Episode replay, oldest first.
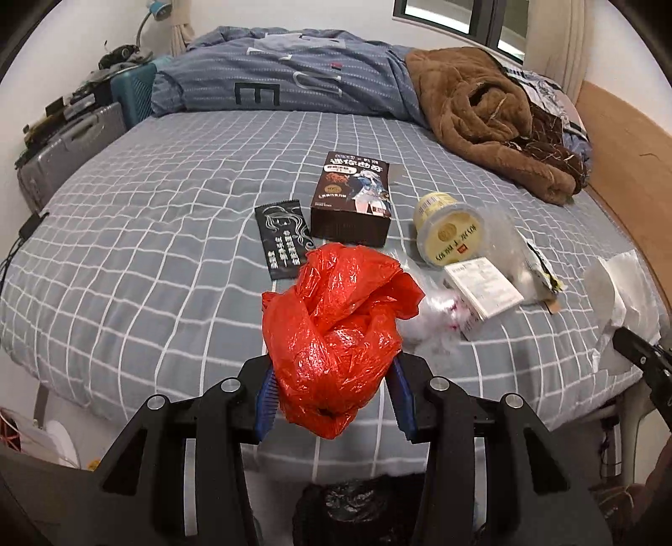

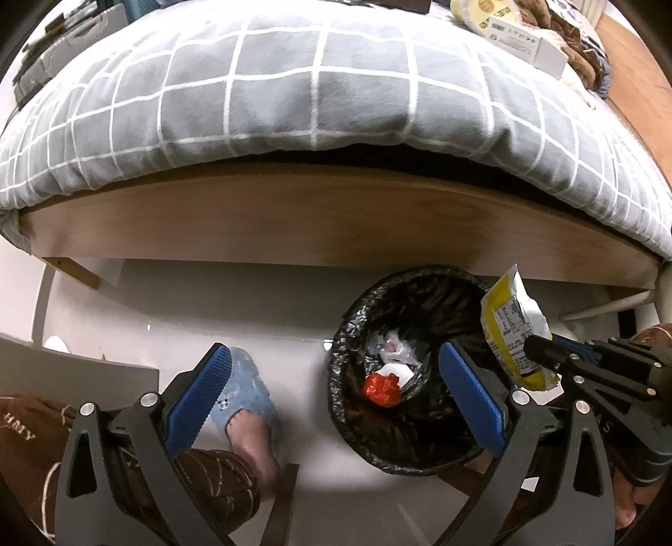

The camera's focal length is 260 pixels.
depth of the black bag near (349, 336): 285 millimetres
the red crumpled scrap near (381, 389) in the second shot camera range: 471 millimetres
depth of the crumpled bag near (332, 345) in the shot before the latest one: 91 millimetres
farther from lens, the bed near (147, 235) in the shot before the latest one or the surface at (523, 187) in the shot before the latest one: the surface at (523, 187) in the shot before the latest one
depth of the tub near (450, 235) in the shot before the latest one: 265 millimetres
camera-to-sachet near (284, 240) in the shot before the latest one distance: 292 millimetres
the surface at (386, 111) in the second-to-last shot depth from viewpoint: 725 millimetres
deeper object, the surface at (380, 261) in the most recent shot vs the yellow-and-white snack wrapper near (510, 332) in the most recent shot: the surface at (380, 261) in the most recent shot
